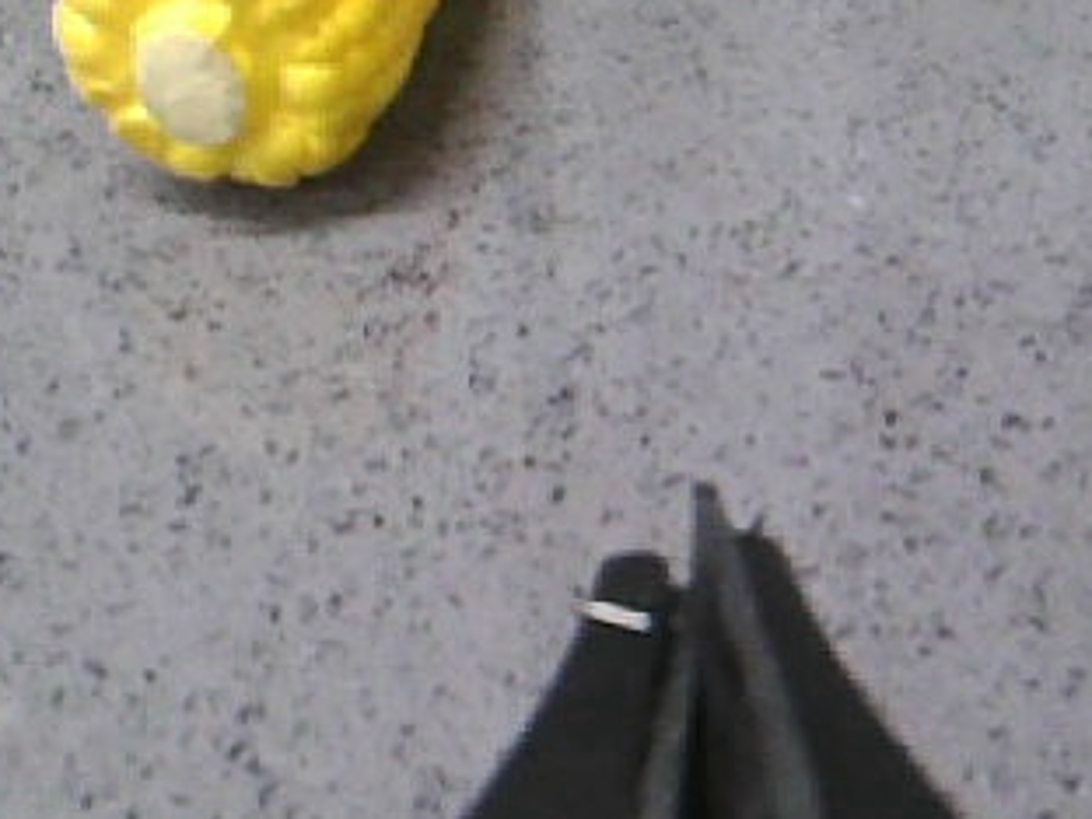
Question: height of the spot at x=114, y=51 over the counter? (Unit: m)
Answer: 0.029 meters

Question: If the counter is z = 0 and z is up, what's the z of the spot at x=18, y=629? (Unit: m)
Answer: 0.000 meters

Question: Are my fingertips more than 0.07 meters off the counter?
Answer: No

